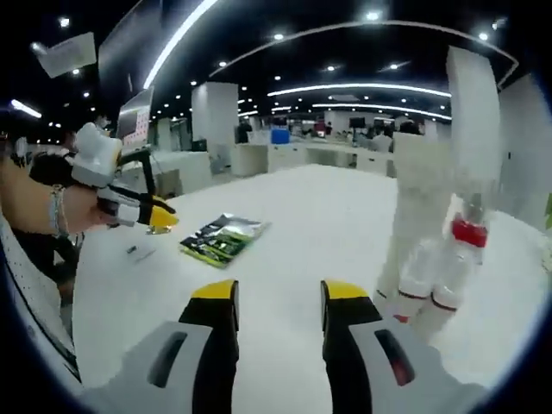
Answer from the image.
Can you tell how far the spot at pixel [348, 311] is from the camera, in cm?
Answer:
7.1 cm
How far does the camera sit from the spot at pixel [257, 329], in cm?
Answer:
15.7 cm
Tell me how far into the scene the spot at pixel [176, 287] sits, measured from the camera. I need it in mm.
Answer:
200 mm
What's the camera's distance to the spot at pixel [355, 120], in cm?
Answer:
481.6 cm
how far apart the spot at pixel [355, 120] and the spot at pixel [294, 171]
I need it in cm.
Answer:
511.1 cm
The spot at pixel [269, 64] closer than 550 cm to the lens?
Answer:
yep
